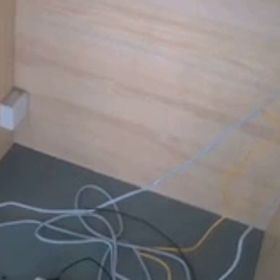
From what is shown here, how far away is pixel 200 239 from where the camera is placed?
1.435m

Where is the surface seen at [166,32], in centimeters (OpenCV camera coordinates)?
(5.6, -22.9, 122.6)

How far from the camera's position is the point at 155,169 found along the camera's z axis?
1481 mm

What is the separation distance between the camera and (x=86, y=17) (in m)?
1.252

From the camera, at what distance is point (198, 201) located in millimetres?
1503

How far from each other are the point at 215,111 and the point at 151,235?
1.159 ft

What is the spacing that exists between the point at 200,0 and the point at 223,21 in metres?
0.064

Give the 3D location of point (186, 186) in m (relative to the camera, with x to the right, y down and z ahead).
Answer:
(0.120, 0.124, 1.485)

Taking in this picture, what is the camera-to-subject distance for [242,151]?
4.472ft

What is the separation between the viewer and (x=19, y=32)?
1326 mm

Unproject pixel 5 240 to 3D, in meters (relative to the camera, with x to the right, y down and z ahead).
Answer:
(-0.332, 0.251, 1.352)

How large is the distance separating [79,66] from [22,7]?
0.192 m

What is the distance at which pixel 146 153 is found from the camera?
1.454m

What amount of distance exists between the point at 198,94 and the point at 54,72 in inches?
13.98

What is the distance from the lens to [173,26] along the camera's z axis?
3.968 ft

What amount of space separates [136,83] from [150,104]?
0.065 metres

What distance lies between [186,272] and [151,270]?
0.085 metres

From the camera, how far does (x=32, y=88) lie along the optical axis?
1.423 m
